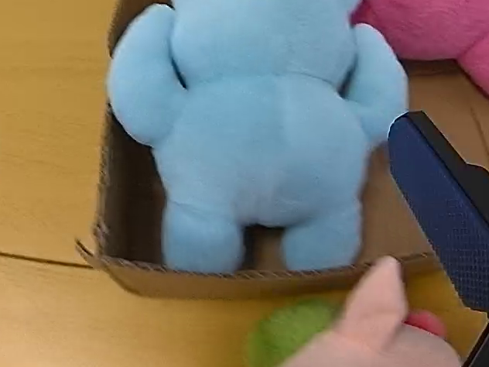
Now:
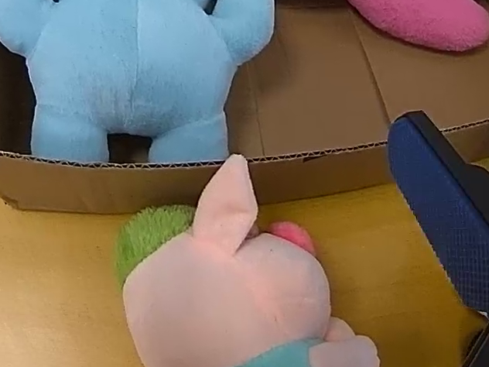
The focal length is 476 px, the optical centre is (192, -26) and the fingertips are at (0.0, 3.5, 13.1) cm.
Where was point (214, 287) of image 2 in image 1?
out of view
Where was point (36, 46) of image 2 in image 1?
[168, 139]
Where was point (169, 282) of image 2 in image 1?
out of view
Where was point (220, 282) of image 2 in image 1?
out of view
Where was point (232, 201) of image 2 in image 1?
[382, 302]
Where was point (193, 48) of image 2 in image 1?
[336, 140]
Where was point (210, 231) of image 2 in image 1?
[359, 329]
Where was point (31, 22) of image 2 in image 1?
[162, 112]
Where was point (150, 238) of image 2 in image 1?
[294, 335]
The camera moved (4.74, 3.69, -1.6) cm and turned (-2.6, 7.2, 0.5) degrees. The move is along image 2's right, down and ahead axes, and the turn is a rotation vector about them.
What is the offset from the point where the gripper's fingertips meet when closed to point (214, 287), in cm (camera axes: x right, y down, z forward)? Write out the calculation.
In image 1: out of view, so can't triangulate
Depth by eye ≈ 17.0 cm
Right of the camera ≈ 0.9 cm
Down from the camera ≈ 13.2 cm
Offset = (right, down, depth) - fingertips = (0.9, 13.2, 17.0) - (0.0, 3.5, 13.1) = (0.9, 9.7, 3.9) cm
Is that point where the fingertips would close? no
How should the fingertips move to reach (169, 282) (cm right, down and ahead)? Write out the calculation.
In image 1: out of view, so can't triangulate
Depth by eye ≈ 17.5 cm
Right of the camera ≈ -1.0 cm
Down from the camera ≈ 13.4 cm
Offset = (right, down, depth) - fingertips = (-1.0, 13.4, 17.5) - (0.0, 3.5, 13.1) = (-1.0, 9.9, 4.4) cm
Is that point where the fingertips would close? no
